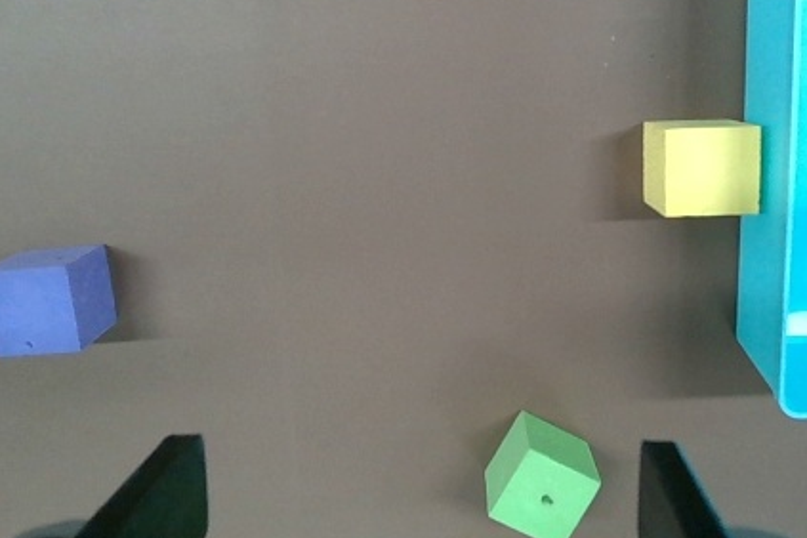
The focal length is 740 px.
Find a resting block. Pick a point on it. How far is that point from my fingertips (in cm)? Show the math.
Where the fingertips would meet: pixel (429, 456), depth ≈ 16.4 cm
Resting block: pixel (542, 479), depth ≈ 52.3 cm
Ahead = object depth − fingertip depth = 52.3 − 16.4 = 35.9 cm
Right of the fingertips ≈ 5.7 cm
Down from the fingertips ≈ 14.8 cm
Total distance = √(ahead² + right² + down²) = √(35.9² + 5.7² + 14.8²) = 39.2 cm
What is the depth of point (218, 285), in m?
0.557
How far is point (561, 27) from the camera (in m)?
0.532
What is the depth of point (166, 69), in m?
0.528
